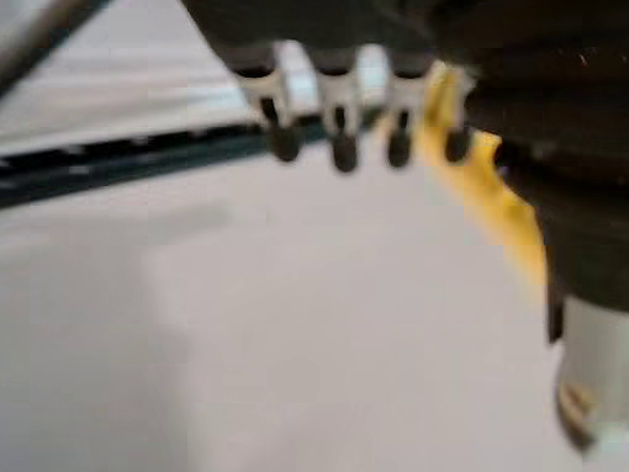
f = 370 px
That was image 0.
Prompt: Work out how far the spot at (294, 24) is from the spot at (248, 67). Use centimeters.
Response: 4.6 cm

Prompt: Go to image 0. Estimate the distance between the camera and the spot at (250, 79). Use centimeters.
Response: 14.1 cm

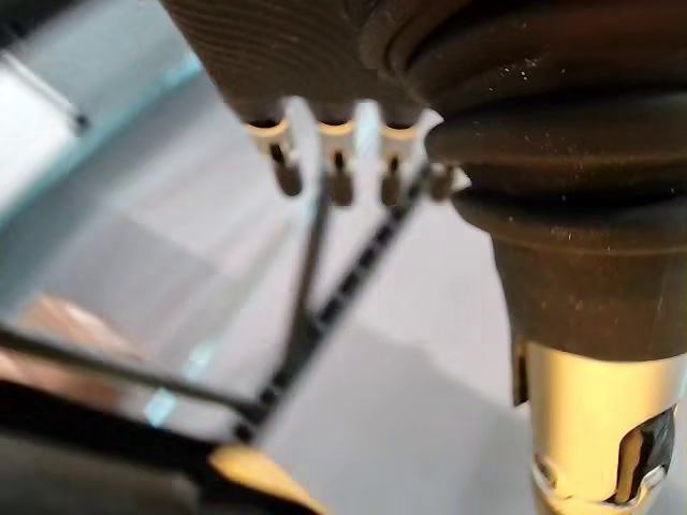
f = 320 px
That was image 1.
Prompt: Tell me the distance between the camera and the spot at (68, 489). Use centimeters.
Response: 13.6 cm

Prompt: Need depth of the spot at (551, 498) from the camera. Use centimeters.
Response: 10.1 cm

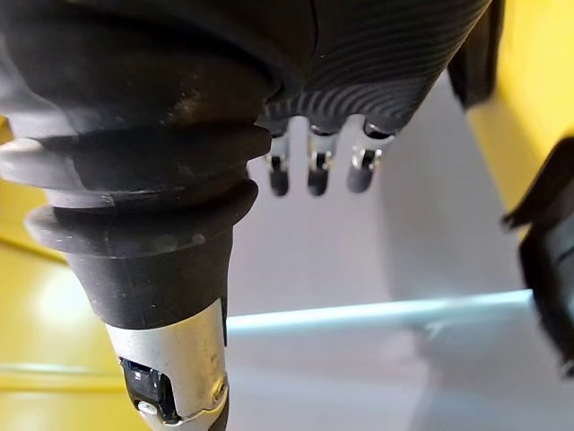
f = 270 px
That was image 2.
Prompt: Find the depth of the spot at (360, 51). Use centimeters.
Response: 6.6 cm

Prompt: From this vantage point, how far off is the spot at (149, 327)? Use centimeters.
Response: 7.3 cm

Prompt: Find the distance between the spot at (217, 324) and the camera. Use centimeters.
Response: 8.6 cm

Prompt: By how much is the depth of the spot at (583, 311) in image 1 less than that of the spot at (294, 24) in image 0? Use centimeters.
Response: 2.7 cm

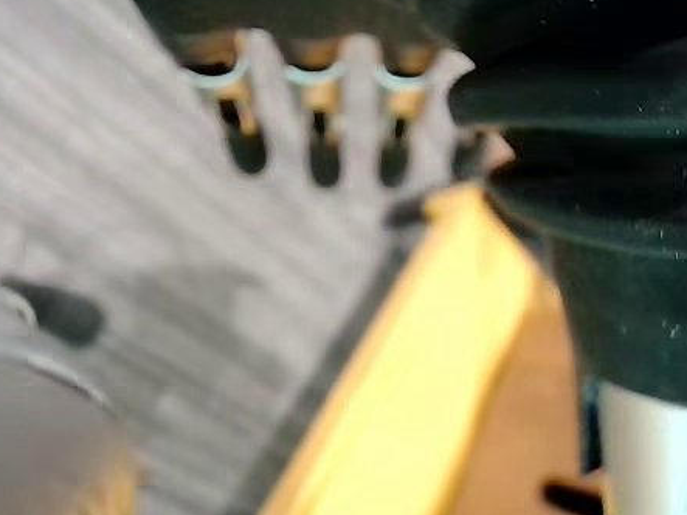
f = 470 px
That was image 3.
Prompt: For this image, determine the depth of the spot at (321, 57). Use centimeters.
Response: 10.4 cm

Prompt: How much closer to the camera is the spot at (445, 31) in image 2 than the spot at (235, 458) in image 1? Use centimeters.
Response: 13.6 cm

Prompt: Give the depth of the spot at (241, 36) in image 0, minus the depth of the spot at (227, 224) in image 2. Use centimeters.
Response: 2.9 cm

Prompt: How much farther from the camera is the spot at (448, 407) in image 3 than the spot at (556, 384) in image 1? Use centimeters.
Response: 41.7 cm

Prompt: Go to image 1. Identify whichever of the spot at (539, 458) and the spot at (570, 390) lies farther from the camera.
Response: the spot at (539, 458)

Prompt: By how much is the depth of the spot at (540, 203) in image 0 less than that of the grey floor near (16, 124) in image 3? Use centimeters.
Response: 41.8 cm

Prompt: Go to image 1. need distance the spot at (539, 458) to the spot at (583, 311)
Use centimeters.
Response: 6.4 cm

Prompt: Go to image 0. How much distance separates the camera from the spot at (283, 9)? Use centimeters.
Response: 8.4 cm

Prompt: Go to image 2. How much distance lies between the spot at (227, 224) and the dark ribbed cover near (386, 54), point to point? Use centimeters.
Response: 5.8 cm

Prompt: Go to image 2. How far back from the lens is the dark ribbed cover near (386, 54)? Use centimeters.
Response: 6.8 cm

